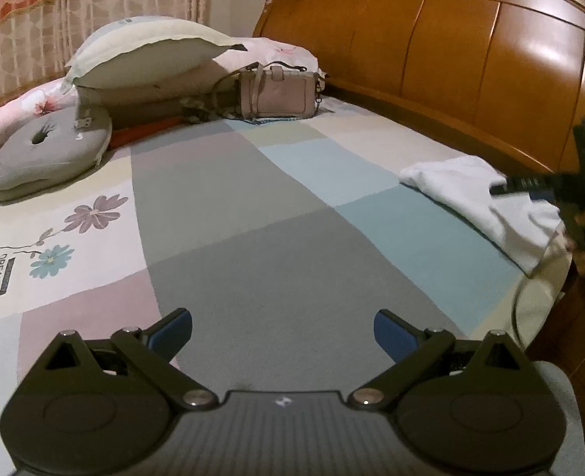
How far into the scene is the grey cushion at pixel <49, 148>, counting from the camera?
A. 648 mm
B. 416 mm
B. 416 mm

The beige handbag at pixel <279, 94> is less than 900 mm from camera, true?
A. No
B. Yes
B. Yes

Tell me the distance between the camera and the spot at pixel <400, 94>.
A. 777 mm
B. 2306 mm
C. 451 mm
D. 1338 mm
A. 777 mm

